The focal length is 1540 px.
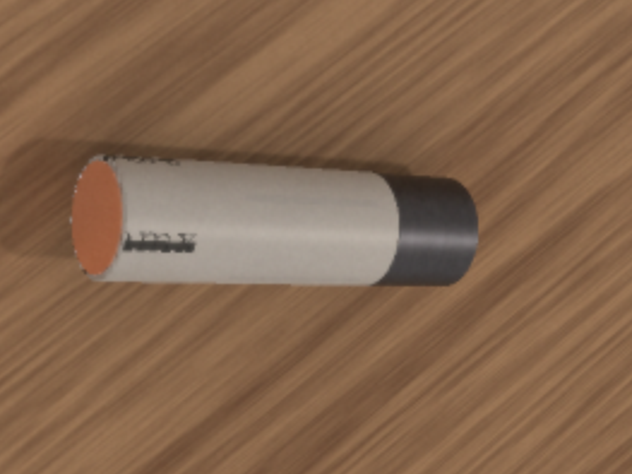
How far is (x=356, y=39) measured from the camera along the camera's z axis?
0.629 feet

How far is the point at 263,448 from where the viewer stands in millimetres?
207

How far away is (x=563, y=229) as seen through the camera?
0.222 meters

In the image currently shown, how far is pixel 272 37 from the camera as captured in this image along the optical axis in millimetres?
185

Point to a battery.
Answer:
(267, 224)

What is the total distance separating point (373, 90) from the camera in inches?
7.71
